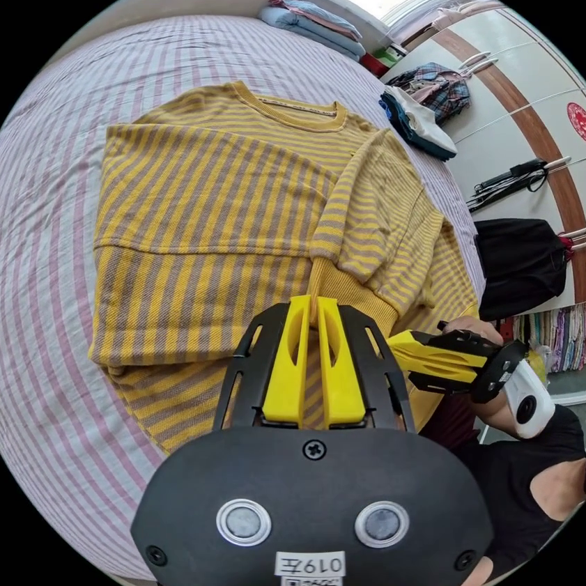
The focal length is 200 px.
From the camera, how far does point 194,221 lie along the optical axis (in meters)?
0.166

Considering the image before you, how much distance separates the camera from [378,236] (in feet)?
0.770

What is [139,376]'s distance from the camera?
0.410ft

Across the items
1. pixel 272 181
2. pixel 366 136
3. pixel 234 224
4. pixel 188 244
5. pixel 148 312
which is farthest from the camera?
pixel 366 136

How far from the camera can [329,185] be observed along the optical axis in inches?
9.57

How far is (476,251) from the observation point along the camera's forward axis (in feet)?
1.944

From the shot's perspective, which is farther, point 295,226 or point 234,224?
point 295,226

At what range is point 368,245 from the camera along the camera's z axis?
0.733 ft

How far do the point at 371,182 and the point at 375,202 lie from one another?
0.175 ft

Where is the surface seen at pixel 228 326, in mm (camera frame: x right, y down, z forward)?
(-54, 27, 157)

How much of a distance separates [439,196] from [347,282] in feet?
1.883

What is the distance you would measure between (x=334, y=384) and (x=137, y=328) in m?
0.143

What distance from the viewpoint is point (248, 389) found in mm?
69

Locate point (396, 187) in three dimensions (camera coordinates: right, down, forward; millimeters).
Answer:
(211, -221, 339)

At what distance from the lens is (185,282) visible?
15.0 centimetres

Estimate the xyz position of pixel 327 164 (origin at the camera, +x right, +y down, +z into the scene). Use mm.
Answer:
(49, -197, 261)

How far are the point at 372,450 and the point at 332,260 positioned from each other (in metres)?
0.171

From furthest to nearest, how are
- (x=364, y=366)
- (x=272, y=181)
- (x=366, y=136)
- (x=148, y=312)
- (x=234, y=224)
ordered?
(x=366, y=136) → (x=272, y=181) → (x=234, y=224) → (x=148, y=312) → (x=364, y=366)

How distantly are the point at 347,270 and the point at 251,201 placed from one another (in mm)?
124

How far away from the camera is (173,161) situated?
165 millimetres

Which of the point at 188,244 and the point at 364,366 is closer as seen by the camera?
the point at 364,366

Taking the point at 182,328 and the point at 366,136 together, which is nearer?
the point at 182,328

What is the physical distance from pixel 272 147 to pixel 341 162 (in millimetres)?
128
